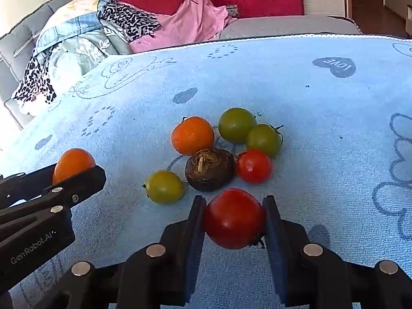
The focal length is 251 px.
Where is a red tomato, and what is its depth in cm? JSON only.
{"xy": [234, 218], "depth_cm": 10.5}
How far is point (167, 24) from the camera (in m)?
1.339
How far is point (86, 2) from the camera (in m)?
1.158
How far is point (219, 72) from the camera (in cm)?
36.7
